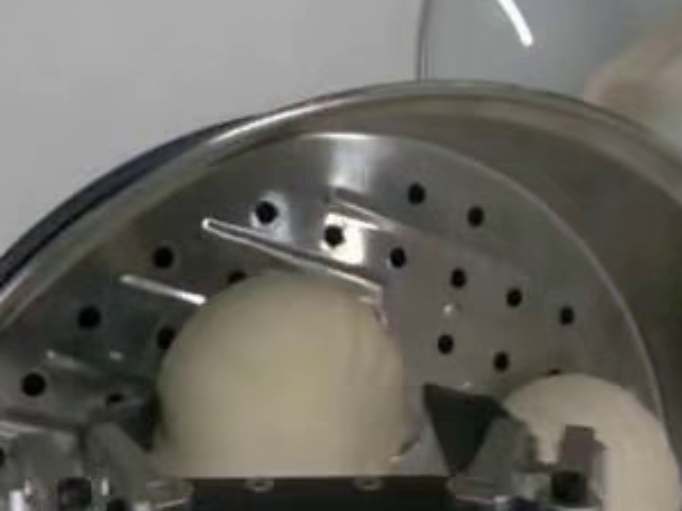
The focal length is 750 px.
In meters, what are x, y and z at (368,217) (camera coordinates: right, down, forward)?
(0.008, -0.013, 0.253)

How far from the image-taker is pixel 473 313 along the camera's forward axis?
0.273m

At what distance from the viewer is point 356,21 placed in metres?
0.410

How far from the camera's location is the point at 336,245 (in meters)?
0.249

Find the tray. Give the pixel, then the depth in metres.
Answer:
(532, 293), 0.283 metres

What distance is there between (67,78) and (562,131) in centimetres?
24.5

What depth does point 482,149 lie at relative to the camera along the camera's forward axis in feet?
0.841

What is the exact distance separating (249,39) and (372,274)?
0.609 ft

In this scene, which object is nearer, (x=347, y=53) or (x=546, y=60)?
(x=347, y=53)

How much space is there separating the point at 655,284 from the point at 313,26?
218 mm

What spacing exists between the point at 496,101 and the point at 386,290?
88 mm

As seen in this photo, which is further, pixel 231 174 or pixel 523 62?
pixel 523 62

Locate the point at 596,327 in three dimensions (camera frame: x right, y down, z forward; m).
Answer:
(0.095, 0.027, 0.295)

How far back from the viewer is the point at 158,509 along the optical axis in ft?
0.477

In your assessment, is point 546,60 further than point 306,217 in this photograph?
Yes

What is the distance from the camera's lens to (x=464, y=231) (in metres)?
0.269

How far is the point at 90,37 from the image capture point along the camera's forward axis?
1.158 ft

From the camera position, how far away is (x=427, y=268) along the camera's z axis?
264mm
